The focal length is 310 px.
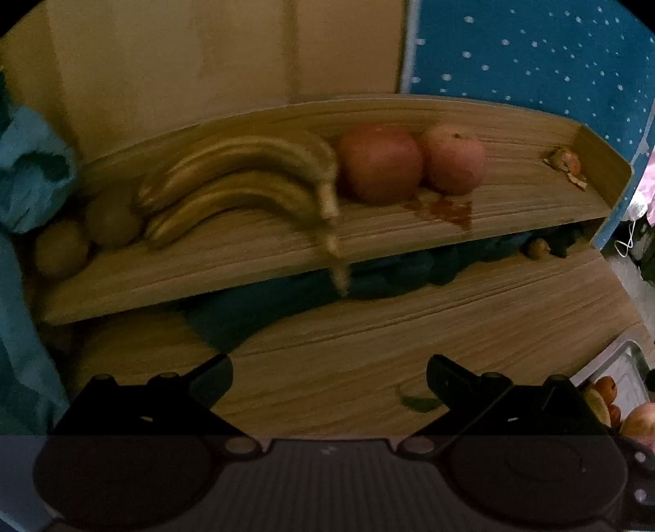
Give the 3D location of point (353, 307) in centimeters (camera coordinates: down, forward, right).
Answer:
(2.0, 26.3, 2.1)

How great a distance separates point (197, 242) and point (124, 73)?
0.161 meters

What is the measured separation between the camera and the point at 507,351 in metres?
0.234

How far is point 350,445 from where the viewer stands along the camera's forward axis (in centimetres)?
5.9

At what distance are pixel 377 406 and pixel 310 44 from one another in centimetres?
28.3

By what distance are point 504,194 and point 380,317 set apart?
6.80 inches

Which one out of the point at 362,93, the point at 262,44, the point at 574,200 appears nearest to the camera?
the point at 262,44

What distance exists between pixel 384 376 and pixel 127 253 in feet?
0.753

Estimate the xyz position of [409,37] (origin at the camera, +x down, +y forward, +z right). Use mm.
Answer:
(-214, 192, 70)

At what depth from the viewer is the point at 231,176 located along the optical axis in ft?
0.691

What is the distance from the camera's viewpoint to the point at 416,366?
23.1cm

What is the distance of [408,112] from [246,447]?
10.69 inches

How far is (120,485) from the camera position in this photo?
0.125 ft

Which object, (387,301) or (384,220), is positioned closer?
(384,220)

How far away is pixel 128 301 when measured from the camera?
0.191 m

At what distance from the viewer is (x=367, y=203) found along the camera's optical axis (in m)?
0.232

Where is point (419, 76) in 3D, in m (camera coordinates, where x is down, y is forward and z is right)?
(-0.192, 0.224, 0.083)

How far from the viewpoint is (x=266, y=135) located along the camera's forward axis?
19.4 cm

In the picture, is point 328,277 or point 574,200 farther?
point 574,200

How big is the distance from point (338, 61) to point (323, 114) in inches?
1.94

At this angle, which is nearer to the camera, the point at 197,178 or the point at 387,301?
the point at 197,178

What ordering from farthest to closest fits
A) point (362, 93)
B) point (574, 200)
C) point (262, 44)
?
point (574, 200), point (362, 93), point (262, 44)

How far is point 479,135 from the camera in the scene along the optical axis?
0.268 meters
